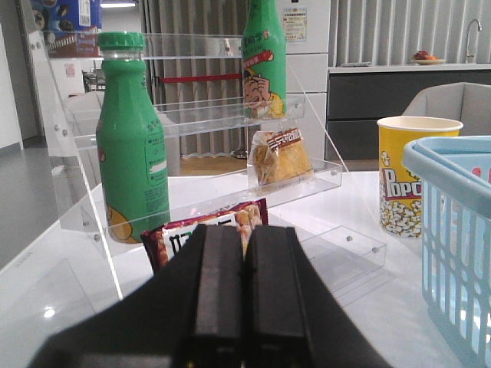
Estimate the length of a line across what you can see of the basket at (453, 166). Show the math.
Real size: about 21.2 cm
Edge pixels: (446, 137), (446, 340)
Apparent size = 340 - 137 = 203 px
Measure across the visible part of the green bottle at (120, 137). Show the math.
Real size: about 6.2 cm
Edge pixels: (97, 140), (162, 132)
Apparent size = sqrt((162 - 97)^2 + (140 - 132)^2) = 65 px
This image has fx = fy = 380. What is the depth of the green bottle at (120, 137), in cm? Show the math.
Depth = focal length * real size / apparent size = 380 * 6.2 / 65 = 36.2 cm
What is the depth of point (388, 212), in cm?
61.0
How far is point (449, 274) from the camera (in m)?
0.359
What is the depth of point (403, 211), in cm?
58.9
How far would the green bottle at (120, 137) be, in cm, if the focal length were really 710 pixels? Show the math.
Depth = focal length * real size / apparent size = 710 * 6.2 / 65 = 67.7 cm
